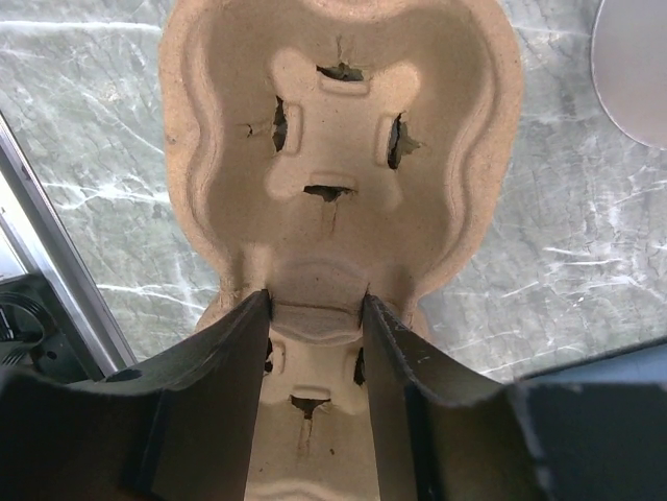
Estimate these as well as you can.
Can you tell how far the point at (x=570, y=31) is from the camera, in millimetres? 177 millimetres
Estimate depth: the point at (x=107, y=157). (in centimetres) 20.8 centimetres
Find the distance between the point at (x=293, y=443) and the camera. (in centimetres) 17.1 centimetres
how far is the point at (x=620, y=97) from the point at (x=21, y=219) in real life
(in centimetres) 31.0 centimetres
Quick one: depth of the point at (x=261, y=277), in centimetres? 15.2 centimetres
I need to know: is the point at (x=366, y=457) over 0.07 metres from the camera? yep
